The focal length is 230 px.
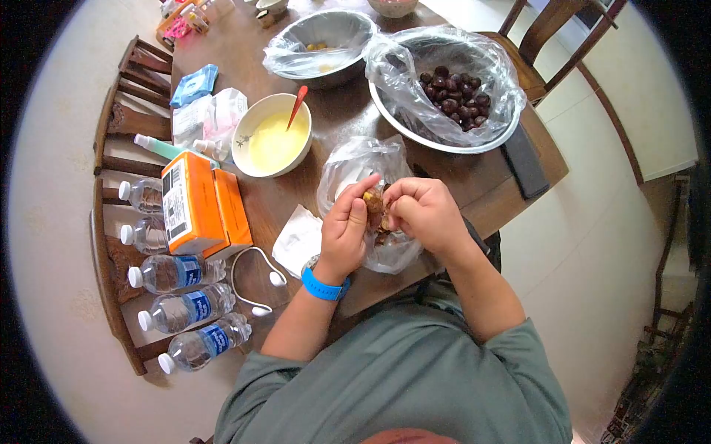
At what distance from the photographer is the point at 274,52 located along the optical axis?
1.081 feet

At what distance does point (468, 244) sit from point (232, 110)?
496 mm

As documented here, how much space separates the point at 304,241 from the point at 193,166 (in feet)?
0.80

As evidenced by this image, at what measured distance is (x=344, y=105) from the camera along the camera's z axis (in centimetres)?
42.2

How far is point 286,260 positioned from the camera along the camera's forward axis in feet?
1.32

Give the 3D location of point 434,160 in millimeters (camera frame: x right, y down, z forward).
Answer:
(138, -106, 383)

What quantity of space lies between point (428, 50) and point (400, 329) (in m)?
0.49

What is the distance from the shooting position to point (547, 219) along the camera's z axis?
1.09 metres

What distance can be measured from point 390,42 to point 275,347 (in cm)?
51.8

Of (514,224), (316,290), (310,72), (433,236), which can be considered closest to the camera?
(433,236)

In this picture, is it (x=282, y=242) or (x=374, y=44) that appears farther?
(x=282, y=242)

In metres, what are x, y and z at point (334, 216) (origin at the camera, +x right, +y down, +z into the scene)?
(-0.029, -0.004, 0.281)

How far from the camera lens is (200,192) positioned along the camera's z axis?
310mm

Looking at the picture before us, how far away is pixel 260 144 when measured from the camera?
0.38 metres

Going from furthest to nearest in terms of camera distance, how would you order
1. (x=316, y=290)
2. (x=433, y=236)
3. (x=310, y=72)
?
1. (x=310, y=72)
2. (x=316, y=290)
3. (x=433, y=236)

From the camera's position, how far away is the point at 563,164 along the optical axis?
339 mm

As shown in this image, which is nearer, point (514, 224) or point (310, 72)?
point (310, 72)

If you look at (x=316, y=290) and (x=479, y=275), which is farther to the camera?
(x=316, y=290)

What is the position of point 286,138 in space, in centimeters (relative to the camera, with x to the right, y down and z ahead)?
(-12.6, -14.3, 37.1)

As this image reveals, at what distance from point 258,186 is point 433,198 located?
13.65 inches

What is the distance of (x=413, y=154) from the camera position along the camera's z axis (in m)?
0.39

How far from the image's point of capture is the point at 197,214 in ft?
0.94

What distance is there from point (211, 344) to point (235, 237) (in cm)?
19.9
